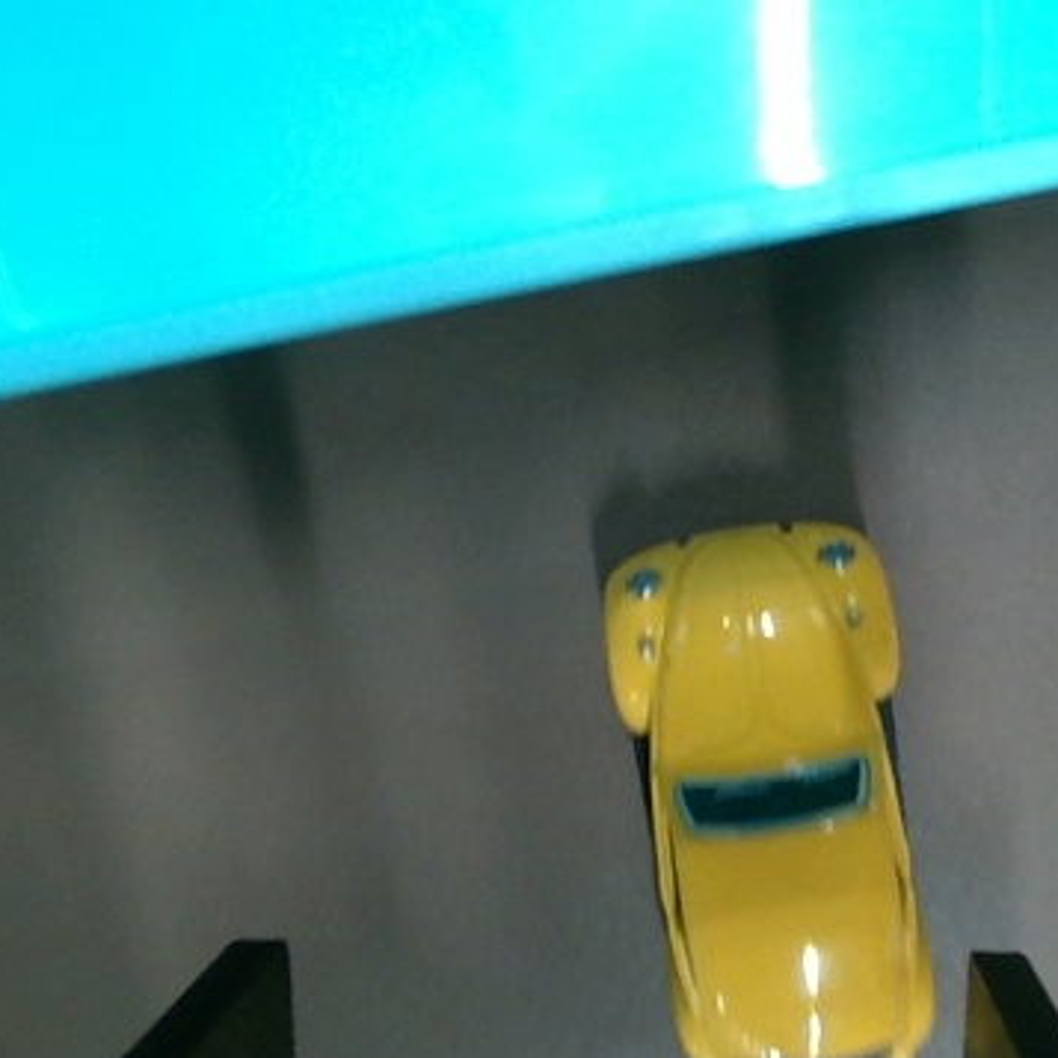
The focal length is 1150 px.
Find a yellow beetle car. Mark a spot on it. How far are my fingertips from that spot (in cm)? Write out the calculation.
Where the fingertips would meet: at (630, 1015), depth: about 16.4 cm
Yellow beetle car: at (766, 807), depth: about 17.9 cm
Ahead = object depth - fingertip depth = 17.9 - 16.4 = 1.5 cm
Right of the fingertips: about 2.0 cm
Down from the fingertips: about -2.7 cm
Distance = sqrt(ahead^2 + right^2 + down^2) = sqrt(1.5^2 + 2.0^2 + (-2.7)^2) = 3.7 cm
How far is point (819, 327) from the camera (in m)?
0.195
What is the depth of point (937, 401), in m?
0.198
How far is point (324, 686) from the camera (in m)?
0.209
